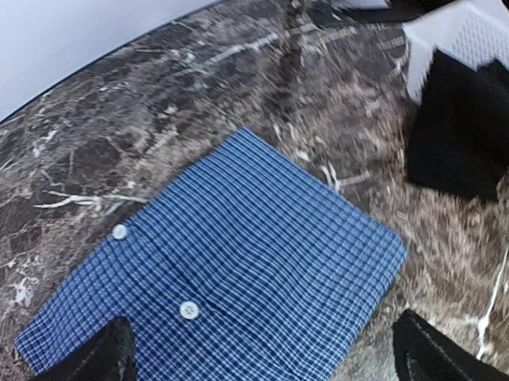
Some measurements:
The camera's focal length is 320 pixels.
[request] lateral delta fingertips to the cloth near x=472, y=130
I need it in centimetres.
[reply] Should be 25 centimetres right.
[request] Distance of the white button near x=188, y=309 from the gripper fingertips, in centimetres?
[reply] Something like 13 centimetres.
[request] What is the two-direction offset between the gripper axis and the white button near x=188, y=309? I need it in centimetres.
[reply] It's 5 centimetres left and 9 centimetres down.
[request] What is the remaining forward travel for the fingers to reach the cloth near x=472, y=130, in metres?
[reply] Something like 0.25 metres.
